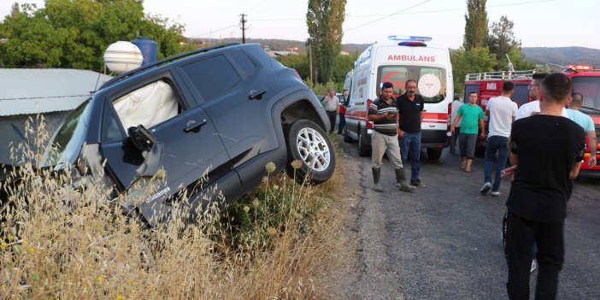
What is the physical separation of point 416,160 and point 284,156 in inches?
144

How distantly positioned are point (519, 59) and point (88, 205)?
53090 mm

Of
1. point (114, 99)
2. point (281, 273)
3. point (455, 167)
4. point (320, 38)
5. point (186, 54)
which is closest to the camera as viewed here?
point (281, 273)

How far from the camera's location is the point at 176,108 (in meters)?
4.94

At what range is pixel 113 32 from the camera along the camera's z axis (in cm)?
2522

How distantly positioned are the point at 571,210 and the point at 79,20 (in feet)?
88.6

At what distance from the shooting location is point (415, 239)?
5496 mm

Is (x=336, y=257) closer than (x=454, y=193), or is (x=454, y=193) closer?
(x=336, y=257)

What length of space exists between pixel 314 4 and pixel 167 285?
153 ft

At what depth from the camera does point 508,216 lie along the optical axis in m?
3.58

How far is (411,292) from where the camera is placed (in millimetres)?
4137

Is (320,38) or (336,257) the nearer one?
(336,257)

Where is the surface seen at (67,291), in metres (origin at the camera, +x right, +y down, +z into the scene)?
(-1.07, 0.65, 2.24)

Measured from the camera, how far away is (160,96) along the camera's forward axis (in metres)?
4.92

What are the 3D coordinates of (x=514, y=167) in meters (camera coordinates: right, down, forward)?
(1.64, 0.14, 3.73)

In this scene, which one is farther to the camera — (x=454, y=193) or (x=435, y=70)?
(x=435, y=70)

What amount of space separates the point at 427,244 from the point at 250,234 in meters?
2.03

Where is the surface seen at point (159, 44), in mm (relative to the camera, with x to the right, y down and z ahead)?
(-7759, -5849, 26969)

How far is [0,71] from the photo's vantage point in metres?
12.3

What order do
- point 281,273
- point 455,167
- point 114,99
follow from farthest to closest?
point 455,167 > point 114,99 > point 281,273

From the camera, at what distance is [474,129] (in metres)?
10.0

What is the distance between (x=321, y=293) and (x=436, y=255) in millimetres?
1571

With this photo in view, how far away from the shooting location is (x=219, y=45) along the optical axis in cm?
597
